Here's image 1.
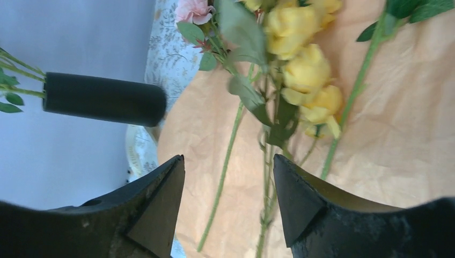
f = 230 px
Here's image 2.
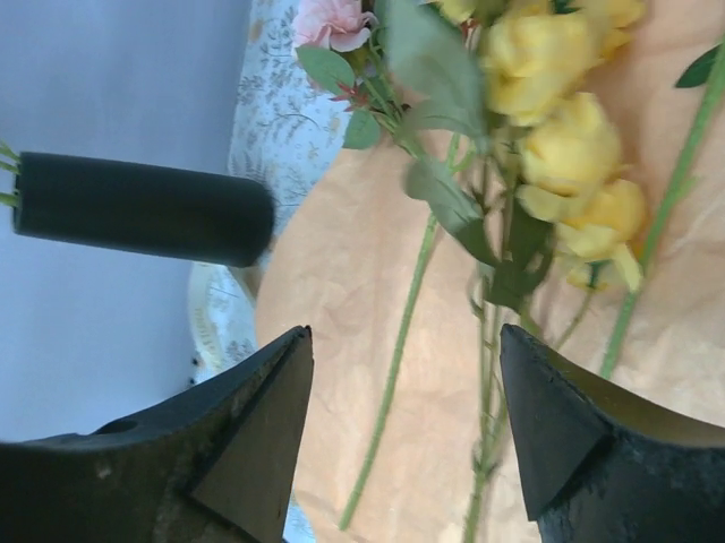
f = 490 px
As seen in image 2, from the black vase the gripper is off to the right.
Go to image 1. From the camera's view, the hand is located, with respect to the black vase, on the right.
